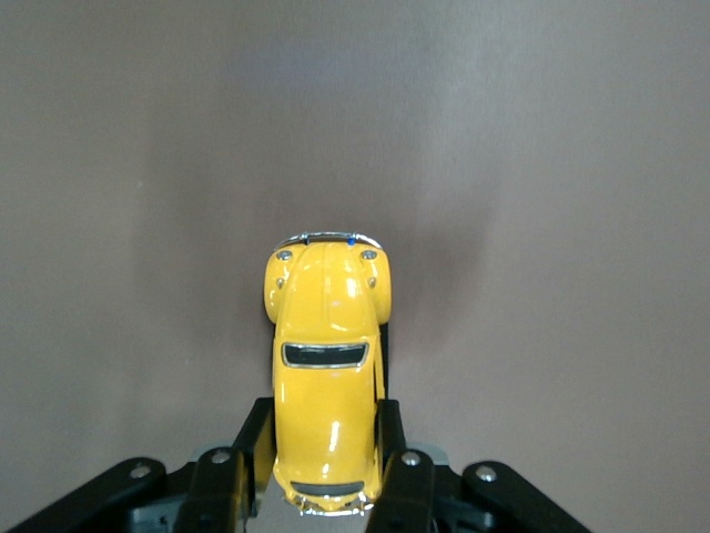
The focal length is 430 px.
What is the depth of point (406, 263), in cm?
17.6
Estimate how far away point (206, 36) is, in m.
0.166
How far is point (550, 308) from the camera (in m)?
0.179
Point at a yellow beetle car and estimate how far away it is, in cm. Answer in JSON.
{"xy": [326, 280], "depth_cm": 14.5}
